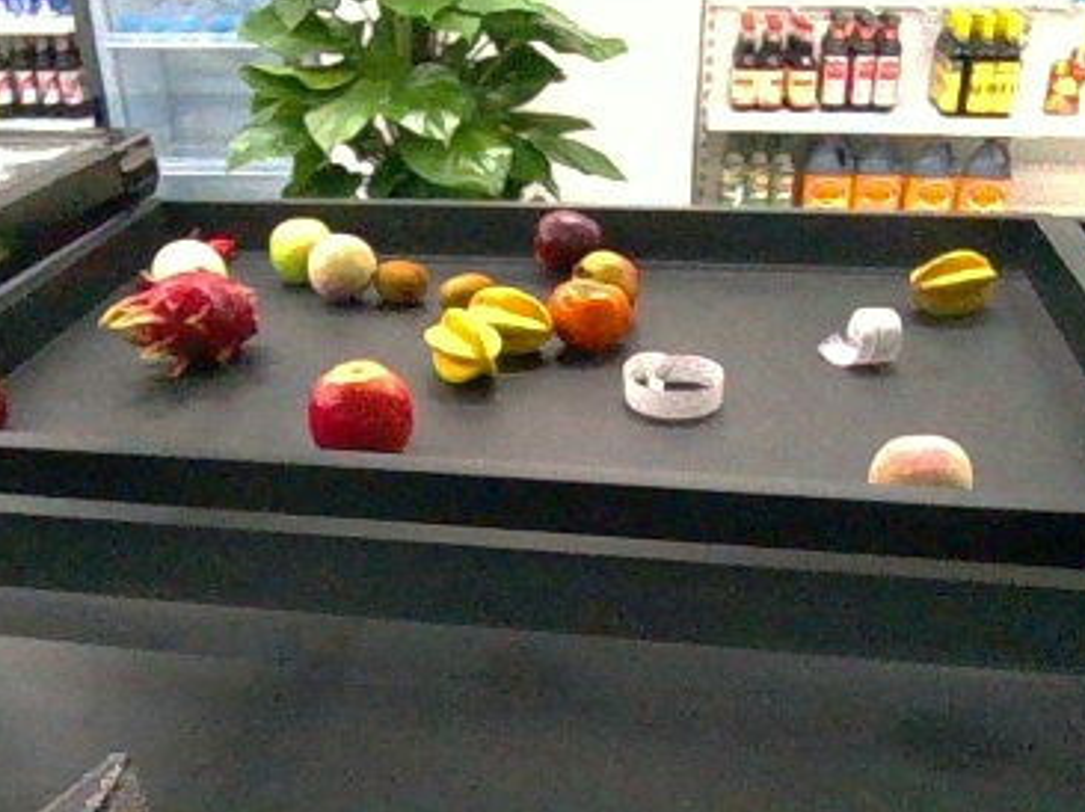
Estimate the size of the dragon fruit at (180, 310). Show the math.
Real size: about 11.9 cm
Opposite edges: (146, 284), (237, 355)
Size in pixels = sqrt((237 - 146)^2 + (355 - 284)^2) = 115 px
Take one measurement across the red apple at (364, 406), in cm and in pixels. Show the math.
Real size: about 9.3 cm
Opposite edges: (309, 406), (413, 406)
Size in pixels = 413 - 309 = 104 px
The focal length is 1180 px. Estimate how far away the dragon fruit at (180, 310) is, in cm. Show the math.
Depth = focal length * real size / size in pixels = 1180 * 11.9 / 115 = 122.1 cm
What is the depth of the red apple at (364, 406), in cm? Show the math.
Depth = focal length * real size / size in pixels = 1180 * 9.3 / 104 = 105.5 cm
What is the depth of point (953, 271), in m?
1.333
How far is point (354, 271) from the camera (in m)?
1.419
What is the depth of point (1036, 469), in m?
1.062
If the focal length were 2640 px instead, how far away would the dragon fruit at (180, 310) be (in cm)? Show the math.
Depth = focal length * real size / size in pixels = 2640 * 11.9 / 115 = 273.2 cm
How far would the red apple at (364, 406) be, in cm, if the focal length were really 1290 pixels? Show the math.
Depth = focal length * real size / size in pixels = 1290 * 9.3 / 104 = 115.4 cm
